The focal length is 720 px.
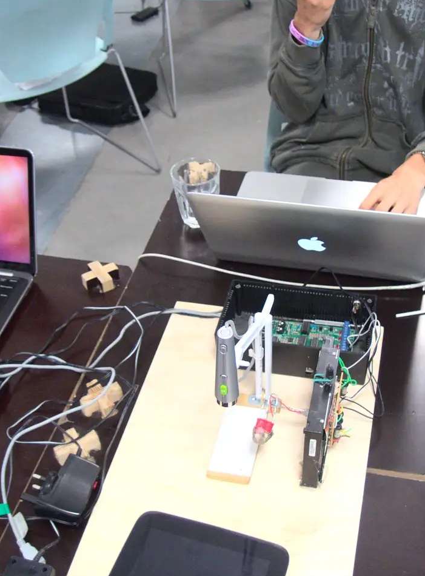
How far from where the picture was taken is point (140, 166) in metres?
2.80

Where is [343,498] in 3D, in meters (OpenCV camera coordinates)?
(0.16, 0.26, 0.89)

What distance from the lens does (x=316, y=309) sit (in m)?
1.08

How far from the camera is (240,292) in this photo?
1092 millimetres

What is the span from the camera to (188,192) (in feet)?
3.91

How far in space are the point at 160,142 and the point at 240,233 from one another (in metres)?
1.86

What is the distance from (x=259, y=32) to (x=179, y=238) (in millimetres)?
2577

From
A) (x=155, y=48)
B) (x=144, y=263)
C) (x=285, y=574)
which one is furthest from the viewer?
(x=155, y=48)

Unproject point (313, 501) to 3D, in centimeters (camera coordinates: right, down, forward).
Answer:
(12, 26, 89)

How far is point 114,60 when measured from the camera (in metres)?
3.34

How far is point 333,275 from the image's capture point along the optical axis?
1.17 meters

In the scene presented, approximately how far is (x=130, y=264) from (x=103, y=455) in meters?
1.42

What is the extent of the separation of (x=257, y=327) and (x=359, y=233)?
29 cm

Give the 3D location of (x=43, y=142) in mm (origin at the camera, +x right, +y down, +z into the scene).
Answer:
(-694, -600, 2959)

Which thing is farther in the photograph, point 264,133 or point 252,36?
point 252,36

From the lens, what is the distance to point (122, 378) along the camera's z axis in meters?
1.07

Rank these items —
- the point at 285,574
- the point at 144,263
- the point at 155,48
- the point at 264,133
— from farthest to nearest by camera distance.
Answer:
the point at 155,48 > the point at 264,133 > the point at 144,263 > the point at 285,574

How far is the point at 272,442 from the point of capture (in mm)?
959

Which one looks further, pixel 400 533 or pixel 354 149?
pixel 354 149

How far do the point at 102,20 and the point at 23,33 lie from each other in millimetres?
493

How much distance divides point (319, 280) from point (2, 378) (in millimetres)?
516

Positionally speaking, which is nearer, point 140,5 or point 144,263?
point 144,263

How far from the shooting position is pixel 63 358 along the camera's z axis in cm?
112
